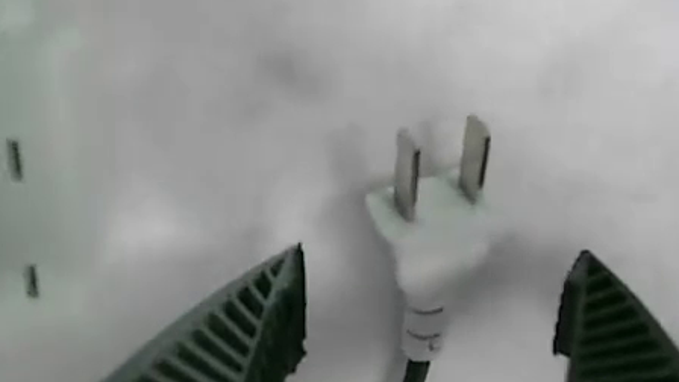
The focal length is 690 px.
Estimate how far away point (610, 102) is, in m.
0.146
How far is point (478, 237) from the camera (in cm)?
14.0
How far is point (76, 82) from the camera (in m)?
0.136
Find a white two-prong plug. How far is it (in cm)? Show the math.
Position in the image: (434, 220)
Endpoints: (385, 240), (492, 236)
Apparent size = √((492 − 385)² + (240 − 236)²) = 107 px
Real size ≈ 2.2 cm
Depth = focal length × real size ÷ apparent size = 690 × 2.2 ÷ 107 = 14.2 cm
